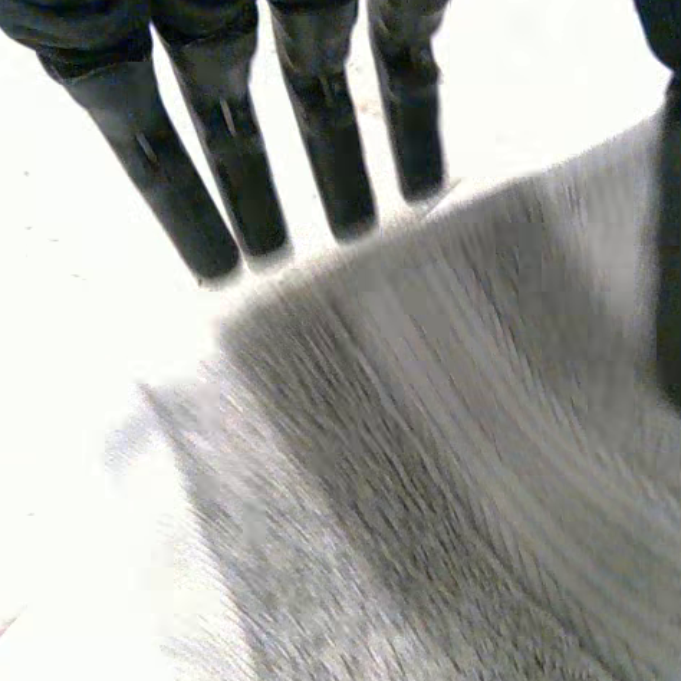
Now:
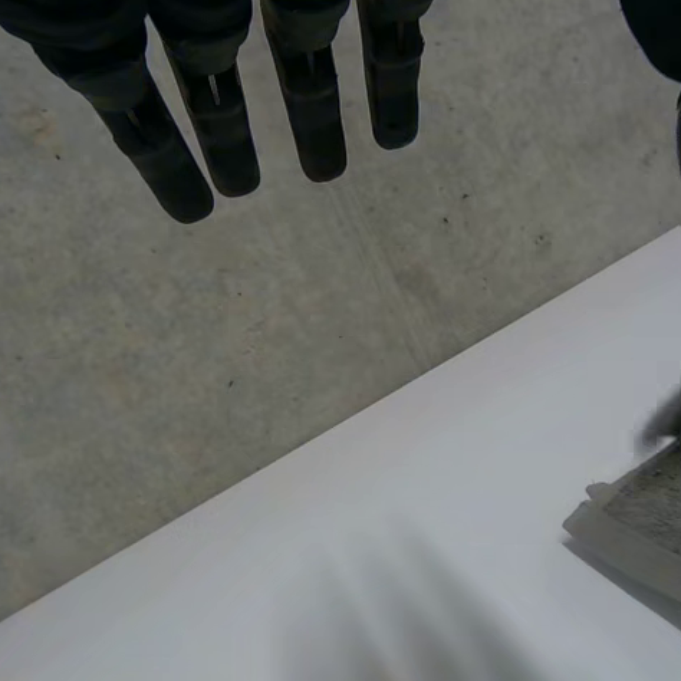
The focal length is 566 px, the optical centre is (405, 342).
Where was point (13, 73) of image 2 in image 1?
out of view
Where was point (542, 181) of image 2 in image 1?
out of view
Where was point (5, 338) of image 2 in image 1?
out of view
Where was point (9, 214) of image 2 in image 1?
out of view
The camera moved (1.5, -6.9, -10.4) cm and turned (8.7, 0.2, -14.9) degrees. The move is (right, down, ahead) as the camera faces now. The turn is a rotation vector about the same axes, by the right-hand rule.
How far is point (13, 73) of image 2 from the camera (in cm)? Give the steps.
Same point in image 1: out of view, so can't triangulate
Estimated depth: about 52.2 cm
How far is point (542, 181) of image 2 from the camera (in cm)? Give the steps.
Same point in image 1: out of view, so can't triangulate
Estimated depth: about 71.9 cm
